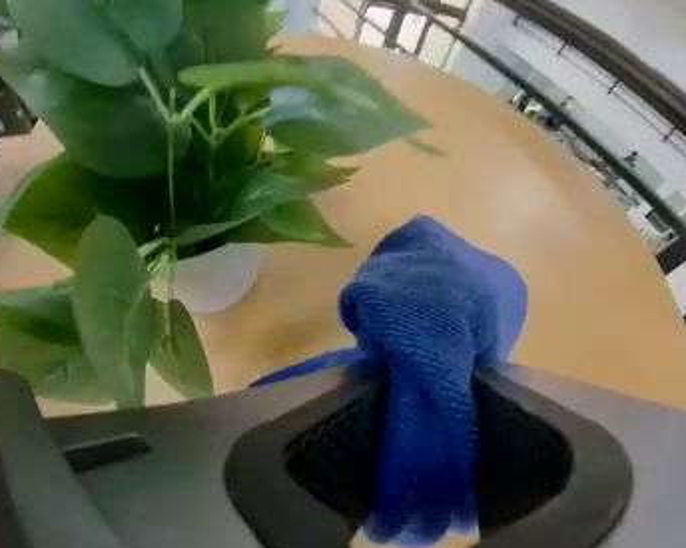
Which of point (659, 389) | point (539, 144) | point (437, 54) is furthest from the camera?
point (437, 54)

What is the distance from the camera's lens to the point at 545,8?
464mm

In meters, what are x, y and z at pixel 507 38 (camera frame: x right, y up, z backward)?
(3.623, 5.562, -4.970)

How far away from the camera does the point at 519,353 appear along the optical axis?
0.811ft

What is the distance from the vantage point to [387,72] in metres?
0.496

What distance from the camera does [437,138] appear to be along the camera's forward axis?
1.362 feet

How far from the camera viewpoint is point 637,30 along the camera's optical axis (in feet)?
8.047

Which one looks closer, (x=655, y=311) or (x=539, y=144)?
(x=655, y=311)

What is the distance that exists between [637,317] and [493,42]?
26.235 ft

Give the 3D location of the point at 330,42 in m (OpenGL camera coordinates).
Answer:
(-0.055, 0.472, -0.525)

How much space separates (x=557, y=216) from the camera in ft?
1.192

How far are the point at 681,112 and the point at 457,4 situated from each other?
696.6 centimetres

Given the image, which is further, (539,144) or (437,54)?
(437,54)

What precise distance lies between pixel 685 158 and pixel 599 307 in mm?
6352

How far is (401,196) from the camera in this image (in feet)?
1.130

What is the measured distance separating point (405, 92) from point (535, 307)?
1.400ft

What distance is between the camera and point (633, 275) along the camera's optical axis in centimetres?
31.8
